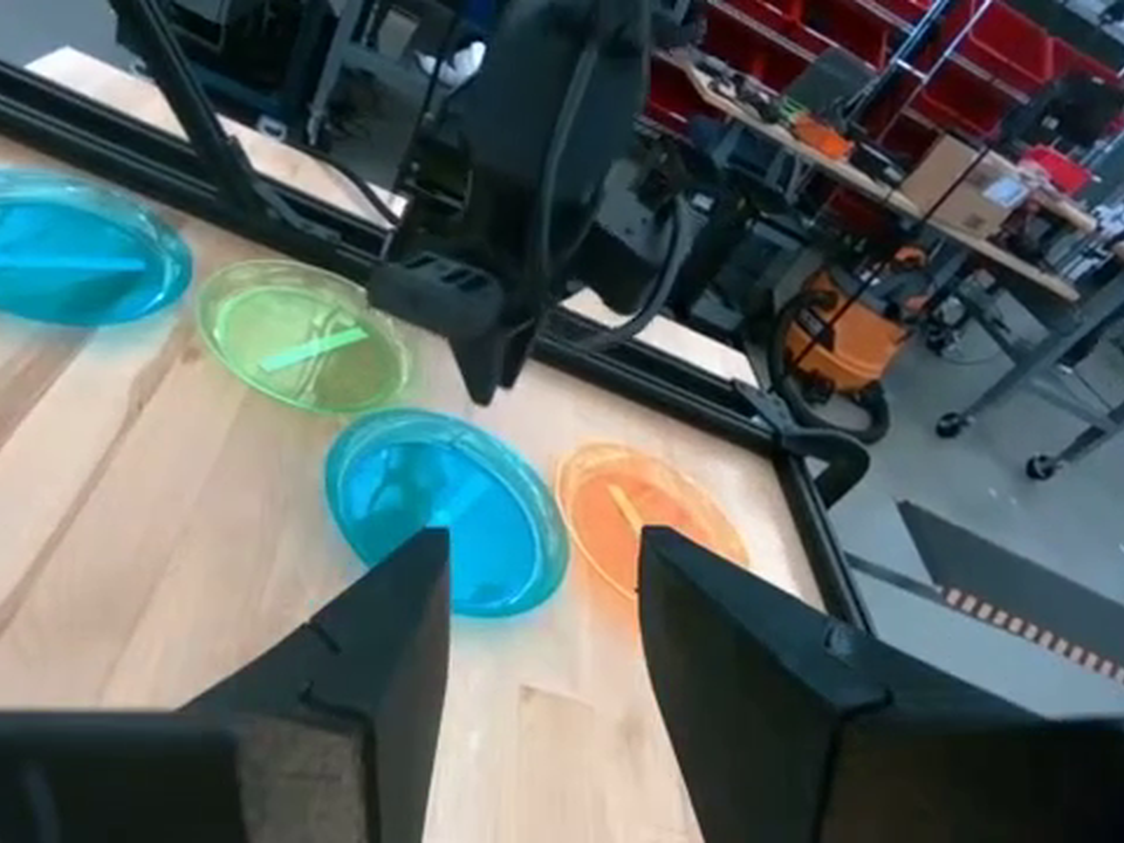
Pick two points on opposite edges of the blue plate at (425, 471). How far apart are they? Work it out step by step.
True size ≈ 15.8 cm
Opposite edges: (330, 451), (565, 568)
Size in pixels = √((565 − 330)² + (568 − 451)²) = 263 px
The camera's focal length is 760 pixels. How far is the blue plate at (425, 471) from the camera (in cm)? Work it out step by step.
Distance = focal length × true size / size in pixels = 760 × 15.8 / 263 = 45.7 cm
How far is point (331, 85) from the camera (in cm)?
256.0
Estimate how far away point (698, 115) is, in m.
3.430
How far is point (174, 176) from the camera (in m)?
0.563
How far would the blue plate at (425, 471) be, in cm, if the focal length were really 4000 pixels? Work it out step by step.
Distance = focal length × true size / size in pixels = 4000 × 15.8 / 263 = 240.3 cm
